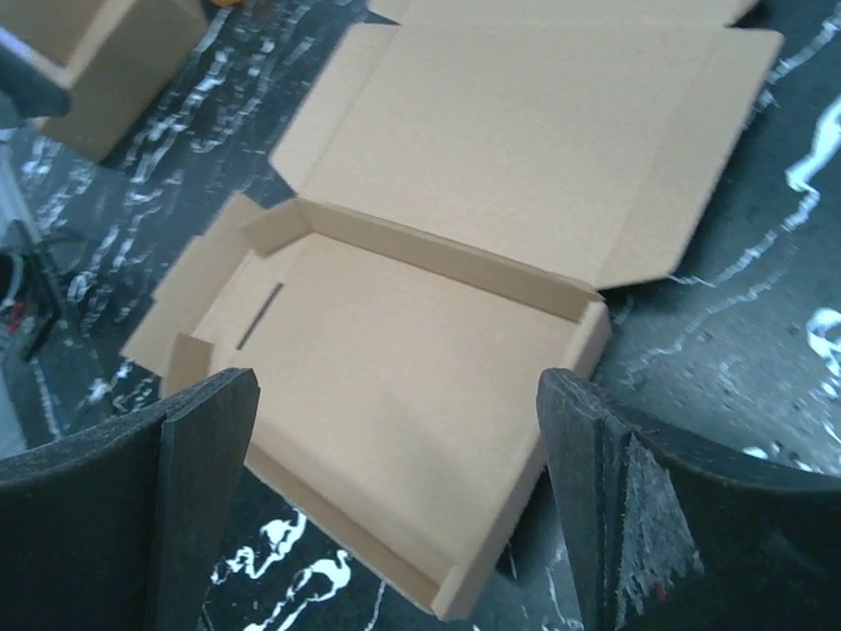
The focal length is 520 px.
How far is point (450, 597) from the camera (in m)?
0.18
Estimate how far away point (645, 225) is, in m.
0.20
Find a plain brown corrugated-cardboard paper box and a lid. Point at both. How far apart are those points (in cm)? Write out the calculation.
Plain brown corrugated-cardboard paper box: at (489, 171), depth ~ 24.8 cm
Lid: at (559, 150), depth ~ 23.2 cm
Difference across the image ~ 3.0 cm
Depth difference = 24.8 - 23.2 = 1.6 cm
Straight-line distance = sqrt(difference across the image**2 + depth difference**2) = sqrt(3.0**2 + 1.6**2) = 3.4 cm
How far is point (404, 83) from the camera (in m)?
0.30
